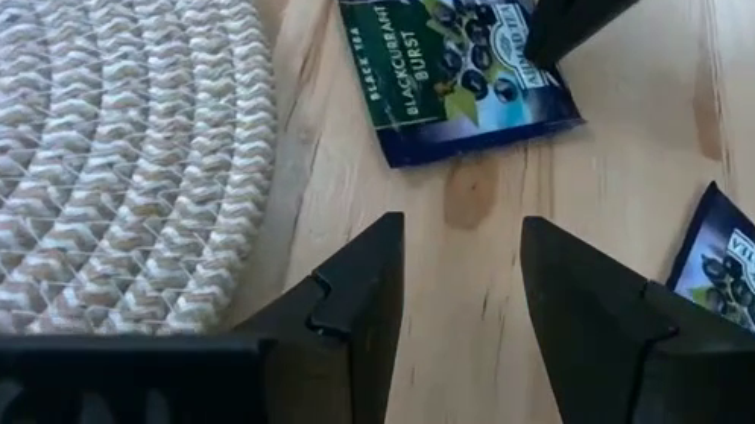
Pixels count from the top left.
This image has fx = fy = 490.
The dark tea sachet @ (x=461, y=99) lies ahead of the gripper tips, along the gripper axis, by 5.5 cm.
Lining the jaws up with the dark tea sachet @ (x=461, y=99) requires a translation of 0.0 cm left and 1.8 cm up.
